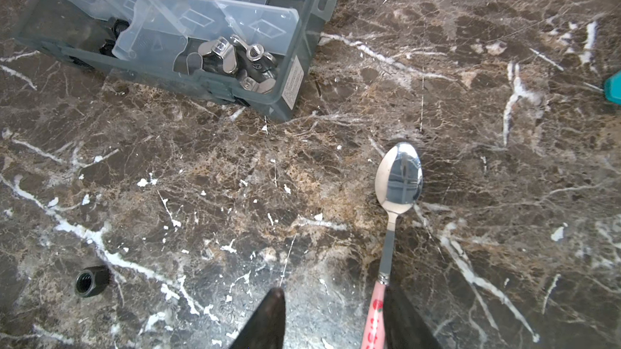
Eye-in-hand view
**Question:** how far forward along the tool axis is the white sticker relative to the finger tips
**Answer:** 0.148 m

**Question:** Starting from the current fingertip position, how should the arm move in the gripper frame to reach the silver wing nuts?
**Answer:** left by 0.093 m / up by 0.067 m / forward by 0.185 m

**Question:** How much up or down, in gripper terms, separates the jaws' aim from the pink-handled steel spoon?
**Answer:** up by 0.001 m

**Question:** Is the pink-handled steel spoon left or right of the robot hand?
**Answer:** right

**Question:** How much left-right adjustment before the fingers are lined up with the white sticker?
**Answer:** left by 0.031 m

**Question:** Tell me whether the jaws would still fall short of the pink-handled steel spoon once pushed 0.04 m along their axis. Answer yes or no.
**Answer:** yes

